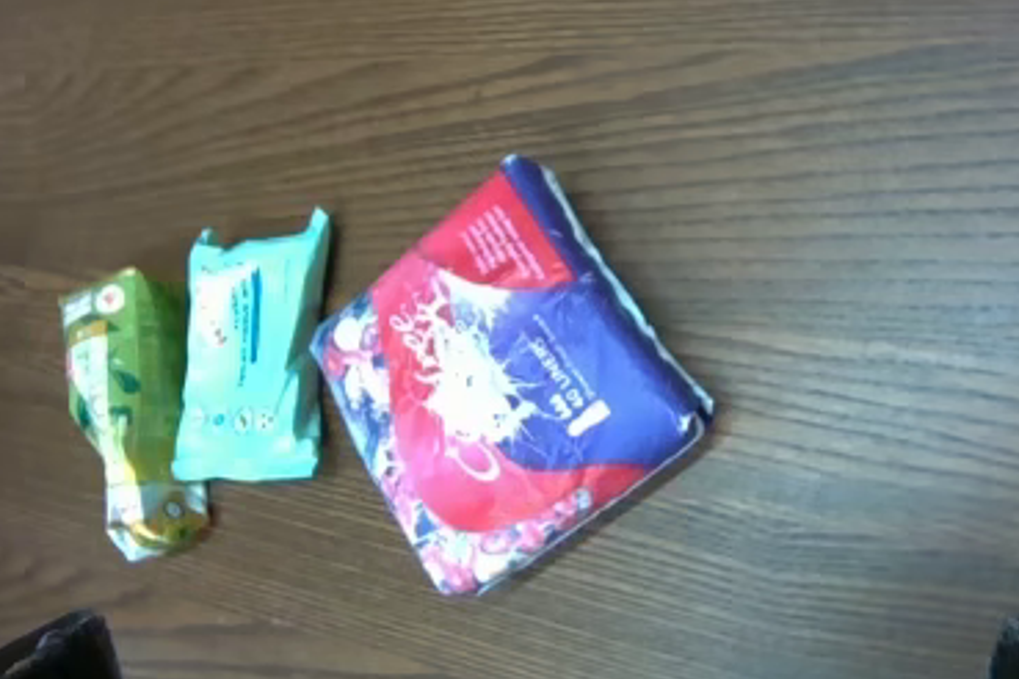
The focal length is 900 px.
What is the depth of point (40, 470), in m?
0.508
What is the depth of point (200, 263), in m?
0.444
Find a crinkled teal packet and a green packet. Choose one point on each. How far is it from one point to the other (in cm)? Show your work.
Crinkled teal packet: pixel (252, 404), depth ≈ 42.5 cm
Green packet: pixel (122, 313), depth ≈ 44.8 cm
Gap across the image ≈ 8.5 cm
Depth gap = 44.8 - 42.5 = 2.3 cm
Distance = sqrt(gap across the image^2 + depth gap^2) = sqrt(8.5^2 + 2.3^2) = 8.8 cm
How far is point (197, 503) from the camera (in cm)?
44.8
